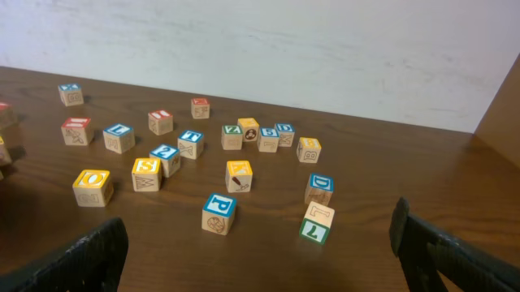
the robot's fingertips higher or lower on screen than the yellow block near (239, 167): lower
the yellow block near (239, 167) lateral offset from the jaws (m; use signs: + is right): -0.025
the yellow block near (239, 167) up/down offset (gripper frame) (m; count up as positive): -0.099
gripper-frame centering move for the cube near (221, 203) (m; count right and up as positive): -0.040, -0.107
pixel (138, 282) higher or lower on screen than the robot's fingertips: lower
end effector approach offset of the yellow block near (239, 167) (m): 0.229
